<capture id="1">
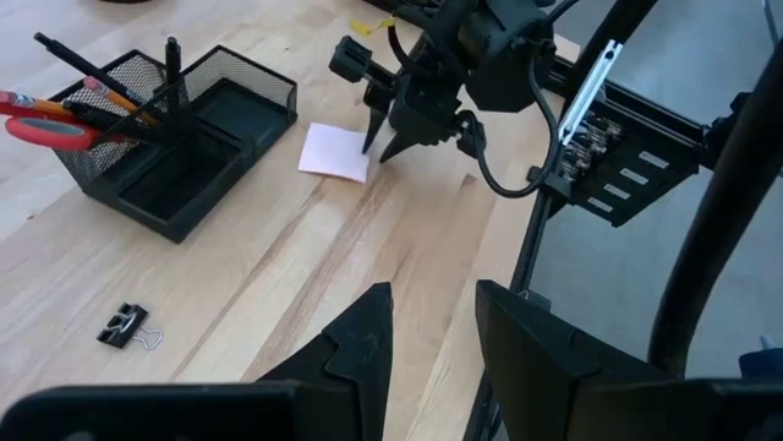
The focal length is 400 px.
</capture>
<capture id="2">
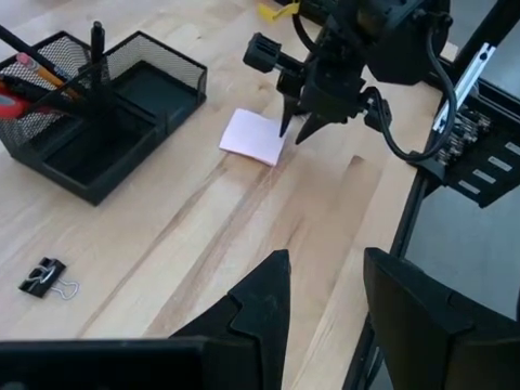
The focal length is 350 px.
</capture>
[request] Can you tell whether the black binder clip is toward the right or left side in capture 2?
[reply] Left
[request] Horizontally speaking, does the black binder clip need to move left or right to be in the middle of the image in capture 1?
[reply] Right
